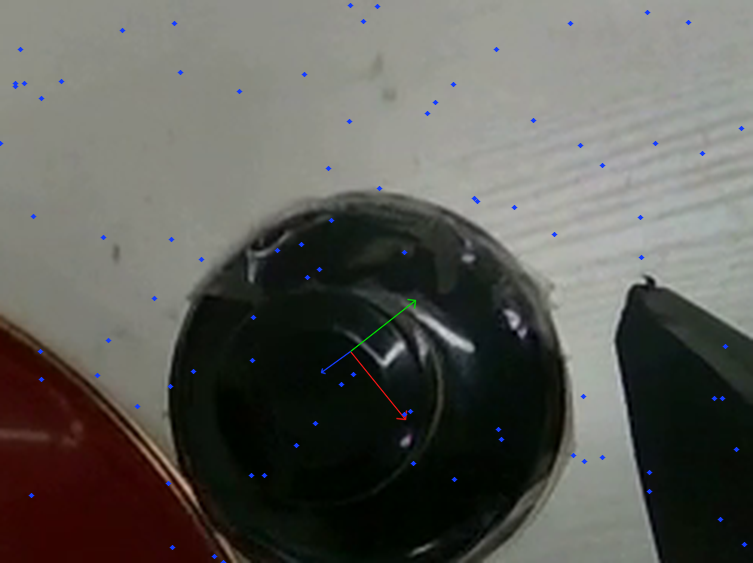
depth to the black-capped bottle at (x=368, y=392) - 14 centimeters
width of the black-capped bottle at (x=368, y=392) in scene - 6 centimeters
